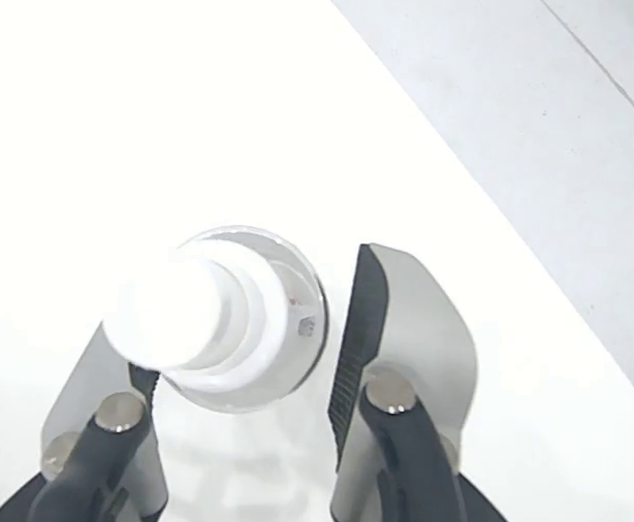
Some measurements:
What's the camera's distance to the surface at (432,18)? 85.2 cm
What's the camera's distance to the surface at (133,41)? 20.9 cm
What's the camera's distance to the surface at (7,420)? 19.7 cm
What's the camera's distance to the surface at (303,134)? 20.3 cm
